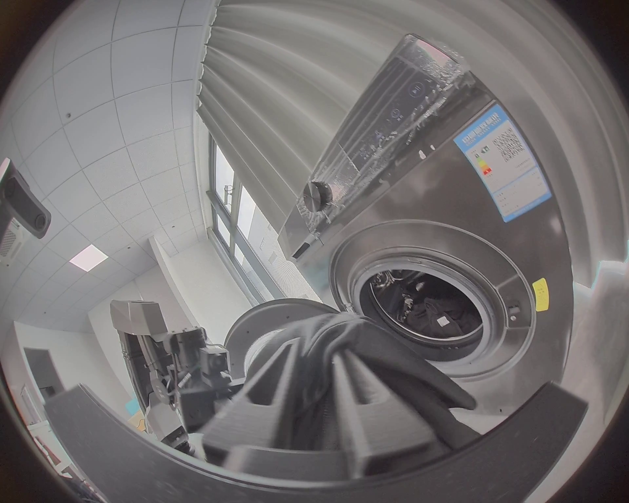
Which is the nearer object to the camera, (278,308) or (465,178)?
(465,178)

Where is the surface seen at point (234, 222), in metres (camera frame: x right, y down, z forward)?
(-1.316, -0.476, 2.628)

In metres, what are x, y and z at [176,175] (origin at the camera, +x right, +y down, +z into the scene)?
(-2.052, -1.129, 1.977)

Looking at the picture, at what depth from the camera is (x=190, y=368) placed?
7.09 inches

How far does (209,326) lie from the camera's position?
9.837 feet

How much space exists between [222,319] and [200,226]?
210.4 centimetres

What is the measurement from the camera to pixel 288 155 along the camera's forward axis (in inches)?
33.88

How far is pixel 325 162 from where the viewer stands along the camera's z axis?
271mm

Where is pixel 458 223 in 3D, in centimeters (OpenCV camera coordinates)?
(17.8, -3.4, 17.1)

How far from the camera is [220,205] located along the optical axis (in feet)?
8.960

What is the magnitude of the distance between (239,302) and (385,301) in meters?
3.562

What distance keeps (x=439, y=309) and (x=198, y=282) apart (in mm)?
4135

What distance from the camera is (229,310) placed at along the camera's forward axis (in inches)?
130.82

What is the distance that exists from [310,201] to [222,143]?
148.8cm

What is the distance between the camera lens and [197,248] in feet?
11.617

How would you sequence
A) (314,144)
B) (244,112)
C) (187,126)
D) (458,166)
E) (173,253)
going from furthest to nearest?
(173,253) → (187,126) → (244,112) → (314,144) → (458,166)

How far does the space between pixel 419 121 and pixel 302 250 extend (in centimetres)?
38.3

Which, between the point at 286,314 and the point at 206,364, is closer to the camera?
the point at 206,364

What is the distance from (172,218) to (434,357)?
3785 millimetres

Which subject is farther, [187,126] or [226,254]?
[226,254]

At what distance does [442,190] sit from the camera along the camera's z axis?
0.541ft

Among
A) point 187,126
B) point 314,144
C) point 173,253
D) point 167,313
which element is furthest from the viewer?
point 173,253

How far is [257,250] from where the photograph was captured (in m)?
2.577
